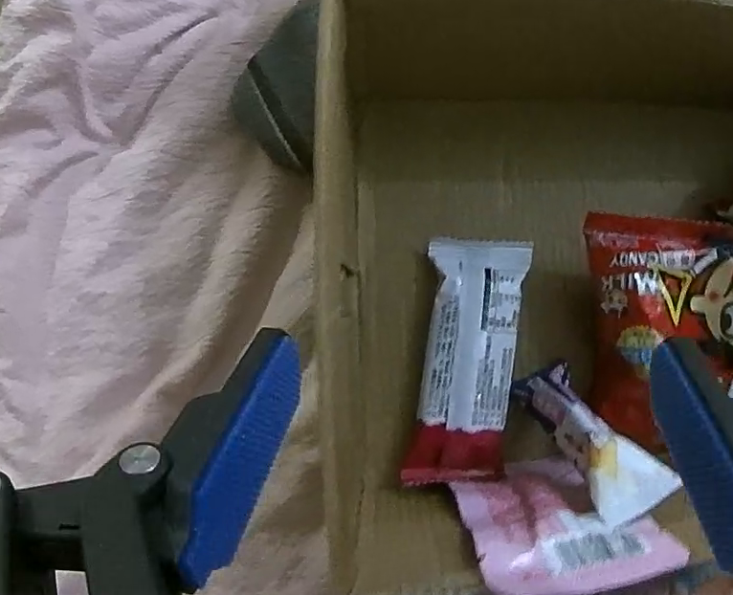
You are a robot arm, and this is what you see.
- distance camera point x=469, y=363
1) 458 millimeters 2) 232 millimeters
- 2
- From the camera's viewpoint, is point x=723, y=48 closer in than point x=64, y=540?
1) No 2) Yes
- 1
- How far away does point x=125, y=279 sit from the point where this was shot?
1) 70 millimeters 2) 36 millimeters 3) 266 millimeters 4) 137 millimeters
- 3
- What's the z-distance of point x=594, y=424 from the camera?
1) 553 millimeters 2) 923 millimeters 3) 331 millimeters 4) 199 millimeters
- 4
- Which object, point x=686, y=279 or point x=70, y=188, has more distance to the camera?
1) point x=70, y=188 2) point x=686, y=279
- 1
